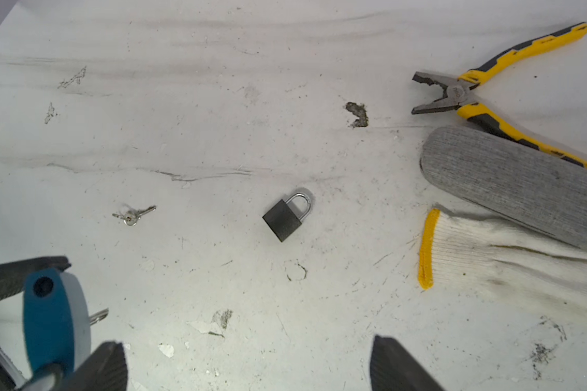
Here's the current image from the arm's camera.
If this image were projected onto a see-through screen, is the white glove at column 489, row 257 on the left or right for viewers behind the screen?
left

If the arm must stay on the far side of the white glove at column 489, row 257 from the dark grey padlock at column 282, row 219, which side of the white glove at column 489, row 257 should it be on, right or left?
right

